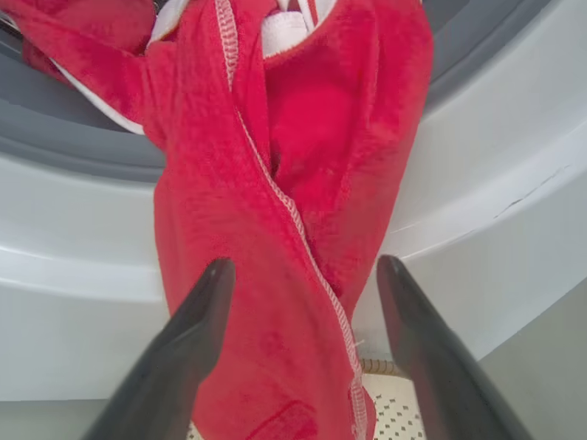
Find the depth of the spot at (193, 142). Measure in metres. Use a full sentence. Relative to the camera, the spot at (193, 142) sits at a depth of 0.131 m.
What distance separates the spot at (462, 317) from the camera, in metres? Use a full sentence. The spot at (462, 317) is at a depth of 0.298 m.
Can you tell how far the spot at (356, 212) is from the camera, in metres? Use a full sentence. The distance between the lens and the spot at (356, 212) is 0.144 m.
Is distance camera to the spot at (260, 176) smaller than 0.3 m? yes
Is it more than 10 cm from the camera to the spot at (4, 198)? yes
